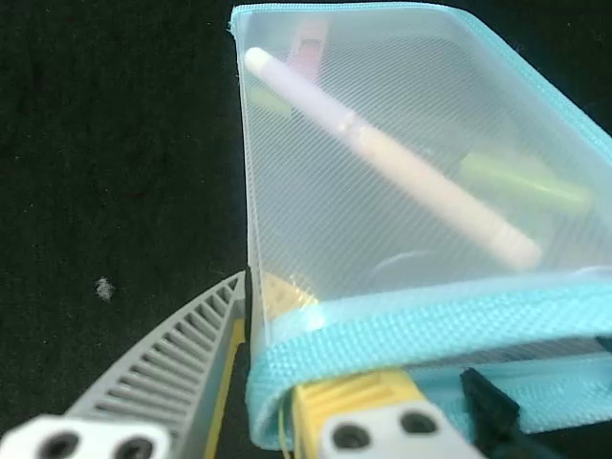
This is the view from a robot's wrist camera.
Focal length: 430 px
Query: dist the surface at [84, 25] to the surface at [64, 60]? (Unit: inches)
Result: 0.9 in
Query: Let me know whether the surface at [73, 65] is farther from the camera than 20 in.
Result: Nope
Query: At what distance from the camera does the surface at [130, 143] appear? (Unit: inches)
Result: 10.0 in
Query: what depth is the surface at [88, 284] at
(Unit: inches)
Result: 9.8 in
Query: Depth to the surface at [78, 82], please. (Unit: inches)
Result: 10.0 in
Query: how far away is the surface at [64, 60] from the camera in this shot
(Unit: inches)
Result: 10.0 in
Query: What's the camera's distance to the surface at [84, 25]? (Unit: inches)
Result: 10.0 in
Query: Find the depth of the surface at [128, 155]. (Unit: inches)
Result: 10.0 in
